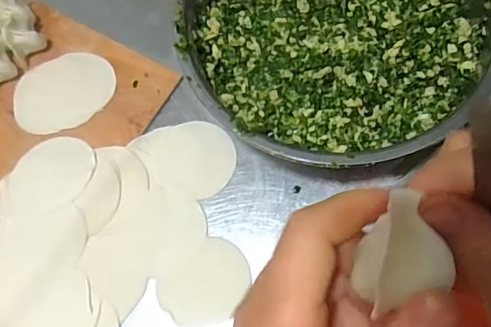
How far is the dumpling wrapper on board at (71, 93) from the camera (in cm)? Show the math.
Edge pixels: (13, 116), (115, 73)
Physical size ≈ 11.0 cm
Apparent size = sqrt((115 - 13)^2 + (116 - 73)^2) = 111 px
Focal length ≈ 480 px
Distance from the camera = focal length * physical size / apparent size = 480 * 11.0 / 111 = 47.6 cm
